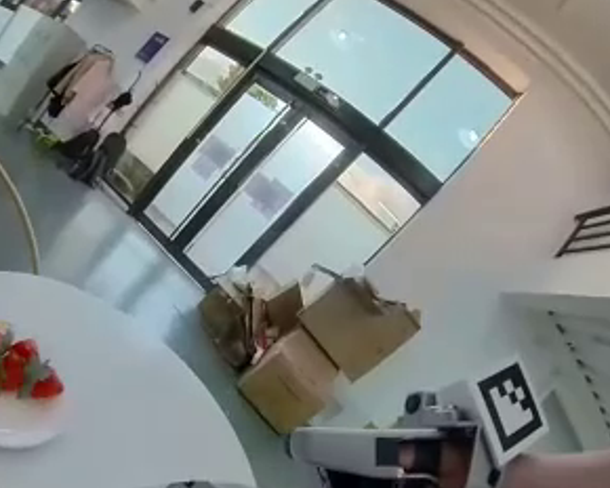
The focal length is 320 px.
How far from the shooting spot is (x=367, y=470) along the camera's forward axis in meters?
0.18

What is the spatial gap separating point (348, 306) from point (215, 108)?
118.12 inches

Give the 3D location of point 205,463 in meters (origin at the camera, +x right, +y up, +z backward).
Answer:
(-0.113, -0.284, -0.334)

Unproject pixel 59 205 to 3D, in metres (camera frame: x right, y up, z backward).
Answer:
(-2.260, 0.512, -2.495)

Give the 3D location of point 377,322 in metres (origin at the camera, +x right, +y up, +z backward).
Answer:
(0.646, -0.656, -2.827)

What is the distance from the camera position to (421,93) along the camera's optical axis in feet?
13.30

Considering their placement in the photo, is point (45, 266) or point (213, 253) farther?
point (213, 253)

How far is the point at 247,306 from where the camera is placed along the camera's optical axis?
277.8 centimetres

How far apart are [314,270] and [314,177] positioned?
51.68 inches

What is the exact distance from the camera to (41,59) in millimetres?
3354

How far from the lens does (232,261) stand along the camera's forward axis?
12.530 ft

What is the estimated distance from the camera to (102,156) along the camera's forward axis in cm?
351.4

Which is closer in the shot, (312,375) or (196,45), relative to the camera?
(312,375)

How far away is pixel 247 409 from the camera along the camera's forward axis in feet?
7.42

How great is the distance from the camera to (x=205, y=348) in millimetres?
2567

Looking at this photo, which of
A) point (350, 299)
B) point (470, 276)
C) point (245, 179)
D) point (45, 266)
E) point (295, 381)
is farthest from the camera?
point (245, 179)

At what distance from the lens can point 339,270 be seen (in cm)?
379.5

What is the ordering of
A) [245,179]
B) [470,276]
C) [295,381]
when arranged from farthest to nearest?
[245,179] → [470,276] → [295,381]

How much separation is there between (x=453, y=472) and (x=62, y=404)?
33.8 centimetres

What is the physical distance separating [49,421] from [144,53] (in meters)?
4.91

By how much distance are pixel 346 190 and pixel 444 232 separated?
1.16 metres

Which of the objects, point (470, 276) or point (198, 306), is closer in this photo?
point (198, 306)

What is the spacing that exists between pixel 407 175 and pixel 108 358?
12.999ft
